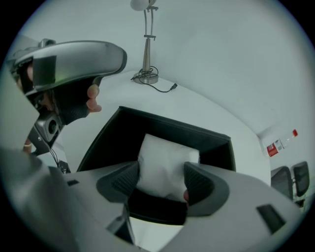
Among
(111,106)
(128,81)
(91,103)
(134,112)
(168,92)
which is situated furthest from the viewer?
(128,81)

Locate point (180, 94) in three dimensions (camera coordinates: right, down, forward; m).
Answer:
(0.111, -0.156, 0.349)

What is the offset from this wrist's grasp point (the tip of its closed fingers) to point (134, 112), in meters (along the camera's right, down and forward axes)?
(-0.032, -0.073, 0.008)

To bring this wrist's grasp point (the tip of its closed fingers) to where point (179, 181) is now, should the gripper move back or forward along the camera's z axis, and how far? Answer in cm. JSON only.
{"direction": "back", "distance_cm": 2.2}

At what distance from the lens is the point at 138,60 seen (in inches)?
19.52

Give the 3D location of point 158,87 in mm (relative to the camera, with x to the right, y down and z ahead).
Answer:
(0, -202, 370)

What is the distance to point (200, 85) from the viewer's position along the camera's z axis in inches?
14.40

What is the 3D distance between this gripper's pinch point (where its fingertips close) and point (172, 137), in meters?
0.048

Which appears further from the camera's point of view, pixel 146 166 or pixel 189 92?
pixel 189 92

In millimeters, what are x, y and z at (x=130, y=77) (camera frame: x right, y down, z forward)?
(-189, -313, 426)

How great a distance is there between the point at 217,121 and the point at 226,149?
0.220m

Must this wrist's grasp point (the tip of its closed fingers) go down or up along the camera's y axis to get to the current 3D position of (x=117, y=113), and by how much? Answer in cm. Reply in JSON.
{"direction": "up", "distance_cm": 7.1}

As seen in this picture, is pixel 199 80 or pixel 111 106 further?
pixel 199 80

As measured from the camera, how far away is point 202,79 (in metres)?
0.338

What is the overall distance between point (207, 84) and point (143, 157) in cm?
46.0

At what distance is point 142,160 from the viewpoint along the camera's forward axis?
9.8 centimetres

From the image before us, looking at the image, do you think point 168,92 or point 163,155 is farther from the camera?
point 168,92

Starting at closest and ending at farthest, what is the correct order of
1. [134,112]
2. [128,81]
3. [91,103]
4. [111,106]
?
[91,103] → [134,112] → [111,106] → [128,81]

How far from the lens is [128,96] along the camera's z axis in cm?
29.8

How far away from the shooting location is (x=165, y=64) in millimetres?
408

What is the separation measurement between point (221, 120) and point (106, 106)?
1.587 ft

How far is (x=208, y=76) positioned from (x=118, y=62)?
44.0 cm

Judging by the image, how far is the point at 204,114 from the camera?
278 millimetres

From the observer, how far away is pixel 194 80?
1.209 feet

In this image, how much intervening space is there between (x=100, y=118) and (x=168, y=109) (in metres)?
0.244

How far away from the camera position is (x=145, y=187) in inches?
3.30

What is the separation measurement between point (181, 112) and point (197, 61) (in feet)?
1.026
